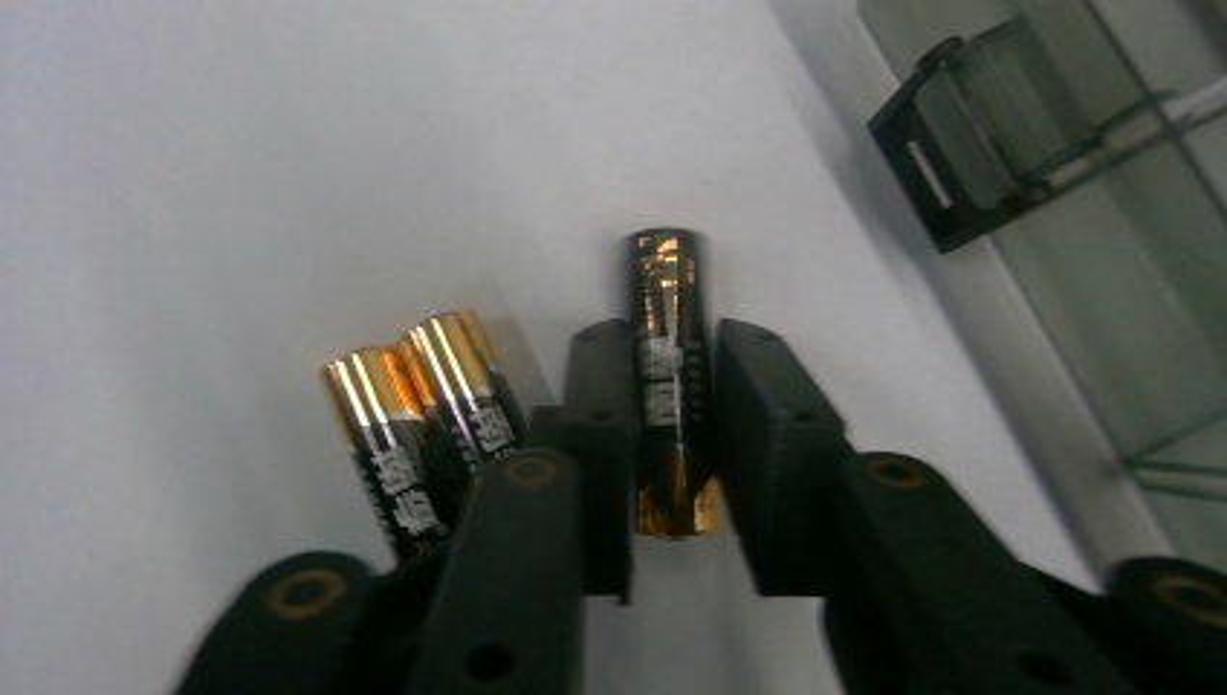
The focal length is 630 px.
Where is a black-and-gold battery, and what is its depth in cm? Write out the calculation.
Pixel: (449, 354)
Edge pixels: (426, 407), (503, 373)
Apparent span = √((503 − 426)² + (407 − 373)²) = 84 px
Physical span ≈ 1.4 cm
Distance from the camera = focal length × physical span / apparent span = 630 × 1.4 / 84 = 10.5 cm
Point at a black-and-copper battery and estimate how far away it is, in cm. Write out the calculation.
Pixel: (675, 476)
Edge pixels: (669, 229), (677, 536)
Apparent span = √((677 − 669)² + (536 − 229)²) = 307 px
Physical span ≈ 4.4 cm
Distance from the camera = focal length × physical span / apparent span = 630 × 4.4 / 307 = 9.0 cm
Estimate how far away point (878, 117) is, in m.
0.107
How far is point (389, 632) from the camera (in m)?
0.061
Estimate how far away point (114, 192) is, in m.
0.122
